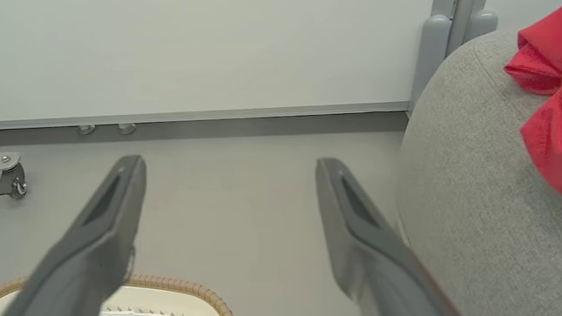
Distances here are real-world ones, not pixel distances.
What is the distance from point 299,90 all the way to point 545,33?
0.462 meters

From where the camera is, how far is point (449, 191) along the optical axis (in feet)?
1.274

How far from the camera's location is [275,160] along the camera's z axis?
0.792m

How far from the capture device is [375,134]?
838mm

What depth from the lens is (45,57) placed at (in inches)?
27.62

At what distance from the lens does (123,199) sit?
3.56 inches

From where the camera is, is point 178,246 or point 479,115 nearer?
point 479,115

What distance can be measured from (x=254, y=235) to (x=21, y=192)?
442 mm

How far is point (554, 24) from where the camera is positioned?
330mm

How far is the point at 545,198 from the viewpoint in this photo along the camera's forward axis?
299 millimetres

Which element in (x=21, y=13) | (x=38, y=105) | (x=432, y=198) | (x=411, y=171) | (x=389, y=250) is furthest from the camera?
(x=38, y=105)

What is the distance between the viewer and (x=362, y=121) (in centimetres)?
86.9

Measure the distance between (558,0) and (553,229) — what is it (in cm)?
53.8

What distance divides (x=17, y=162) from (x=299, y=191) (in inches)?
19.89

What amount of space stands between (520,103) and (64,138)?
0.826 meters

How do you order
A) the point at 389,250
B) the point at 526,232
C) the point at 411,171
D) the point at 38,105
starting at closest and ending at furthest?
the point at 389,250 → the point at 526,232 → the point at 411,171 → the point at 38,105

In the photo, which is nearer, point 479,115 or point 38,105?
point 479,115

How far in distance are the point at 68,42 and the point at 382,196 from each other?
1.927 feet

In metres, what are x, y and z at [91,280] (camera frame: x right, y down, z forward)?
(-0.034, 0.022, 0.074)

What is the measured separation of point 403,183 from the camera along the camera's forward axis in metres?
0.517

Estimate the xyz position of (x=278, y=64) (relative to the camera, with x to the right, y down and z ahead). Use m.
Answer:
(-0.004, -0.159, 0.730)

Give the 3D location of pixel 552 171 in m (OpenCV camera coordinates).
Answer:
(0.156, 0.007, 0.271)
